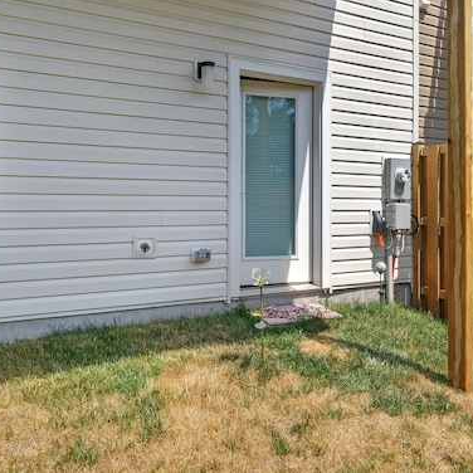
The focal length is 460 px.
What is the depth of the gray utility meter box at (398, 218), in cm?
482.0
